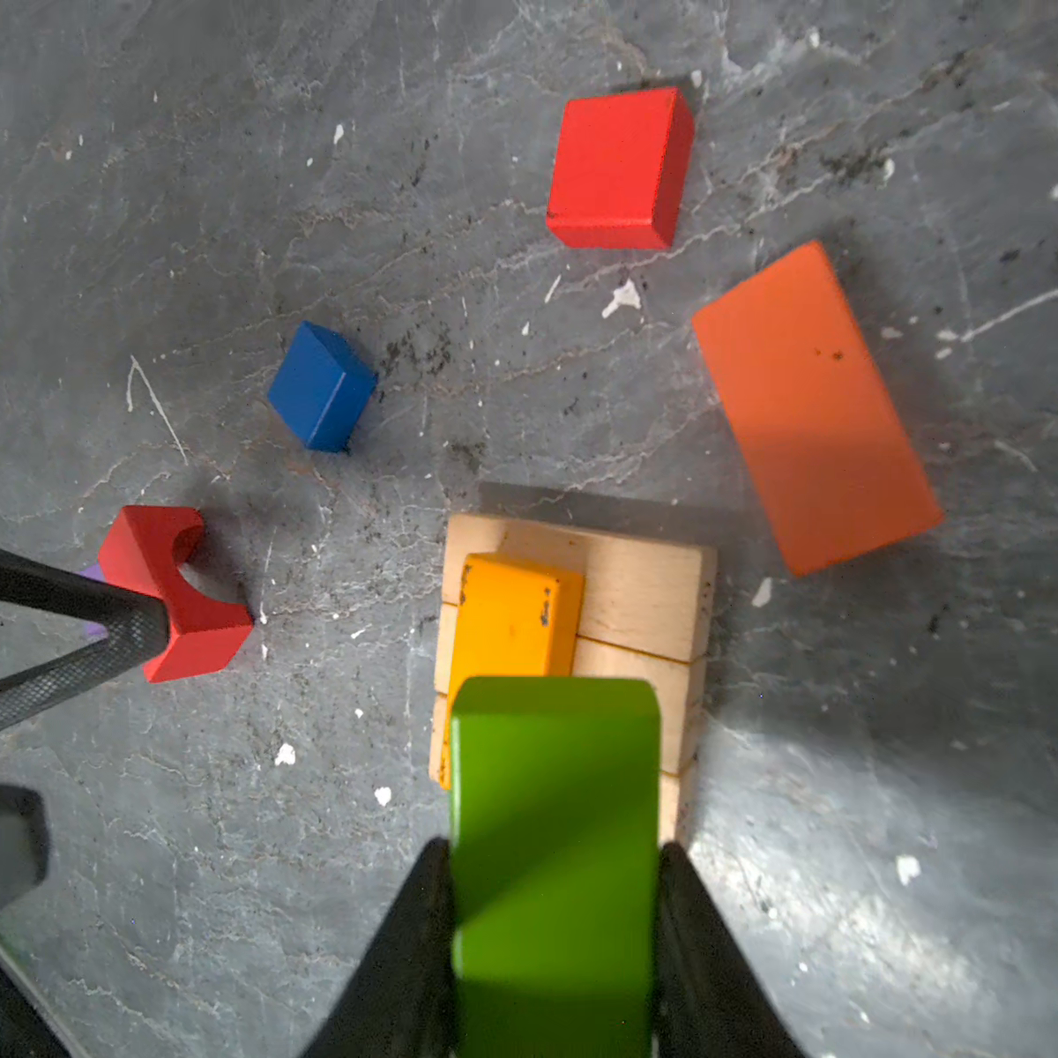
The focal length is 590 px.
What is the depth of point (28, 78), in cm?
34.1
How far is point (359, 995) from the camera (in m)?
0.064
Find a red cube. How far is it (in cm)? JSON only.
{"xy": [622, 163], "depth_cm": 14.2}
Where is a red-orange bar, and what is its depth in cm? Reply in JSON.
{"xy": [827, 450], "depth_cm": 12.1}
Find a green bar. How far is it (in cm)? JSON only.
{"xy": [556, 740], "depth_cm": 8.0}
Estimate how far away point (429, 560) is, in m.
0.193
